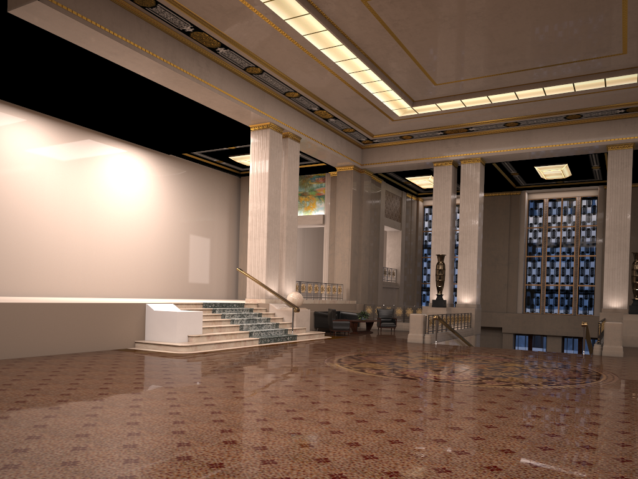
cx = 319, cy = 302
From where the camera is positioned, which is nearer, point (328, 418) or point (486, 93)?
point (328, 418)

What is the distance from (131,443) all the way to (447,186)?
1791 cm

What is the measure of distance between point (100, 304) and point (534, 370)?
846cm

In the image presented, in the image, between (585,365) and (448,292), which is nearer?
(585,365)

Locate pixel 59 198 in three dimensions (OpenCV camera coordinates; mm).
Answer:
(-7872, -3168, 16651)

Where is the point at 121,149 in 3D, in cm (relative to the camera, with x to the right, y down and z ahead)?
(-670, -519, 1860)

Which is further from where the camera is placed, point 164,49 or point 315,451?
point 164,49

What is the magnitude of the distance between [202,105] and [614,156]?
12965mm

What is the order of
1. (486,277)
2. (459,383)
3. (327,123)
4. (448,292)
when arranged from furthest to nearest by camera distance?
(486,277) → (448,292) → (327,123) → (459,383)

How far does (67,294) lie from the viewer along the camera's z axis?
55.7 ft

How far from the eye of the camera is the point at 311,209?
23171mm

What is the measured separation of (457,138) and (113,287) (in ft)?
43.4

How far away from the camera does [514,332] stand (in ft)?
82.6

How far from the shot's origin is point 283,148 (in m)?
17.4

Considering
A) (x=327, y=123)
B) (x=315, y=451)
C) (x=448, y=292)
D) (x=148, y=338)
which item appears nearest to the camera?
(x=315, y=451)

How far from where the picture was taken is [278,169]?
1685 centimetres

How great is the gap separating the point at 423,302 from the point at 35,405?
24.1 metres

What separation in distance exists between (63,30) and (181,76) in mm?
2800

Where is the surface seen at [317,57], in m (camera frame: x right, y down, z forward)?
(-0.04, -6.25, 14.02)

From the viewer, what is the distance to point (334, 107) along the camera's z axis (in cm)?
1769

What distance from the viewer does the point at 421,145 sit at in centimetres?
2061

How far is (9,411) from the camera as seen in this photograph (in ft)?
17.9

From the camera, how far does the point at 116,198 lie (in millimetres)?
18504
